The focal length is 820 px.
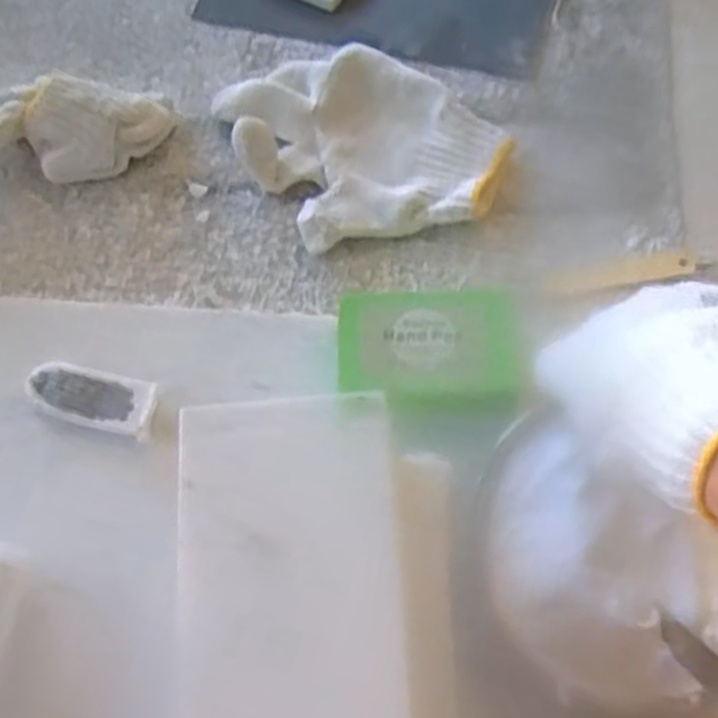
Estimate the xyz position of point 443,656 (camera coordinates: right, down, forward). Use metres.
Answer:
(0.037, 0.129, 0.345)

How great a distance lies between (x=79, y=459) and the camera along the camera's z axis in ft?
1.43

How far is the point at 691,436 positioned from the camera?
0.27 meters

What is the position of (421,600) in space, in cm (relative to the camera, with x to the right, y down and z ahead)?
(2.8, 10.6, 35.0)

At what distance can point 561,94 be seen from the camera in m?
0.53

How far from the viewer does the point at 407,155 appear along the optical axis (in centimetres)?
50.4

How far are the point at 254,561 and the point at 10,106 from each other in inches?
13.86

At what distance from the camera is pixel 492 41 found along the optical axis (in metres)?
0.55

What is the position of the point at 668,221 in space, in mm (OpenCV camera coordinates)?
(186, -82, 488)

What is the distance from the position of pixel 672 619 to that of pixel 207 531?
0.21 m

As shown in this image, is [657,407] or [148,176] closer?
[657,407]

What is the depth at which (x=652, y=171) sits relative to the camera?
505mm

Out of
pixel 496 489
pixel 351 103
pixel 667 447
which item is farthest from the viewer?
pixel 351 103

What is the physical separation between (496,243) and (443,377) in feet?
0.38

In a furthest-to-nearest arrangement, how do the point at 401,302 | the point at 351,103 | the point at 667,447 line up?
the point at 351,103 > the point at 401,302 > the point at 667,447

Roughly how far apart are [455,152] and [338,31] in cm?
13.0

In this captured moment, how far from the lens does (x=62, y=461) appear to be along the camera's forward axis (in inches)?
17.15

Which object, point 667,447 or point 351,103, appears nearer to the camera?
point 667,447

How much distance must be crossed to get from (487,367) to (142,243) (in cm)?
22.4

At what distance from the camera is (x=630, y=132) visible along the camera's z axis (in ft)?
1.70

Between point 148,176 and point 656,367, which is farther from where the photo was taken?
point 148,176

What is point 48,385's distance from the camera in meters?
0.45

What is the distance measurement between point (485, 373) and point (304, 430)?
5.70 inches
